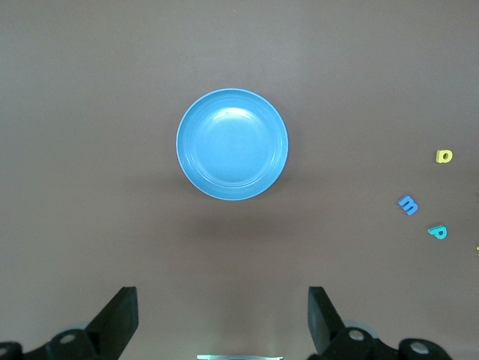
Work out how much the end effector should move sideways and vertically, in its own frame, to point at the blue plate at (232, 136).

left: 1 centimetre and up: 11 centimetres

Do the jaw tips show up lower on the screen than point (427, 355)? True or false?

false

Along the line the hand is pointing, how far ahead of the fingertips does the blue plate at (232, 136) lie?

38 centimetres

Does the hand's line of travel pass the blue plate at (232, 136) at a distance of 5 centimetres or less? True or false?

false

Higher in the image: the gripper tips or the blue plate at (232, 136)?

the blue plate at (232, 136)

